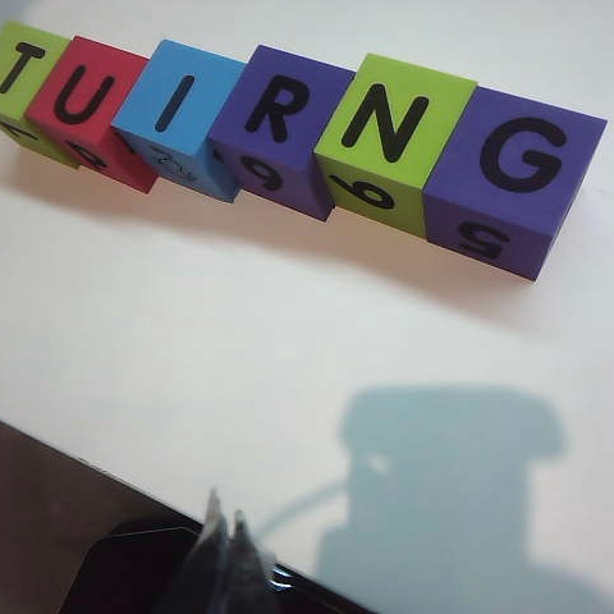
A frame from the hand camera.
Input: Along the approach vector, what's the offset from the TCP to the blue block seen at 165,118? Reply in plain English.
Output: Around 21.0 centimetres to go.
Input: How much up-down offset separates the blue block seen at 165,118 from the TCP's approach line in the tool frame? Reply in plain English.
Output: Should be 1.5 centimetres up.
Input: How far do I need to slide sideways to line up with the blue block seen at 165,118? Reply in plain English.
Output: About 4.9 centimetres to the left, I think.
